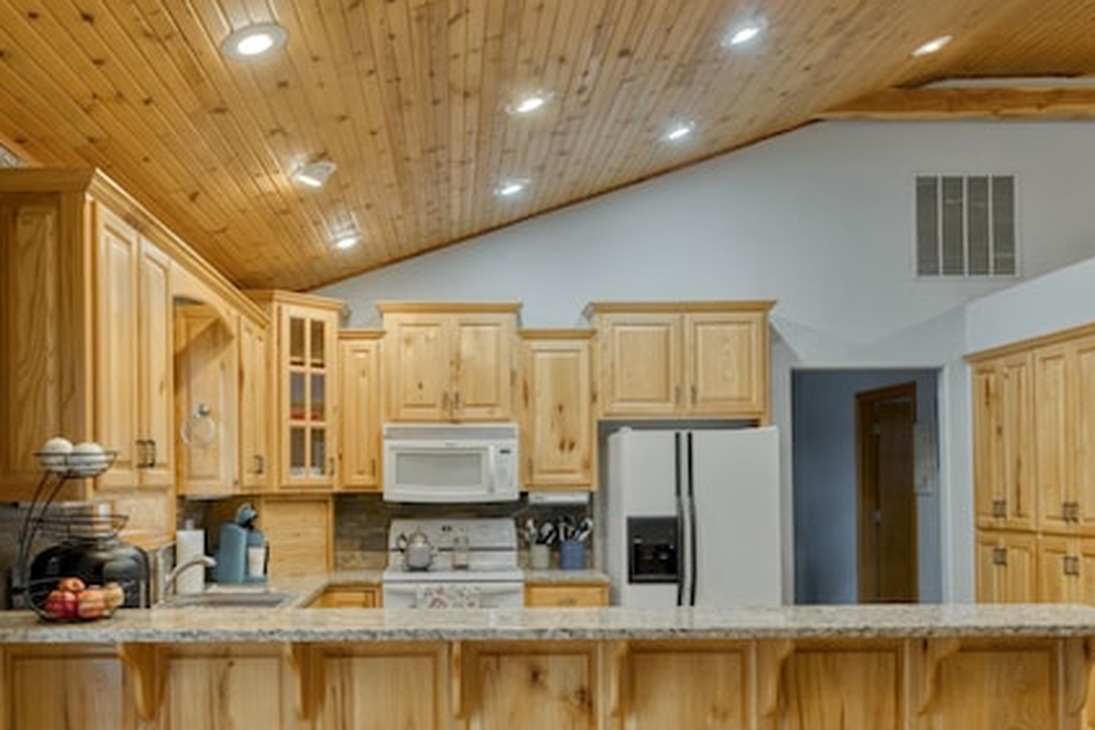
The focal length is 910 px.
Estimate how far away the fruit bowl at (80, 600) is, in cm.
239.5
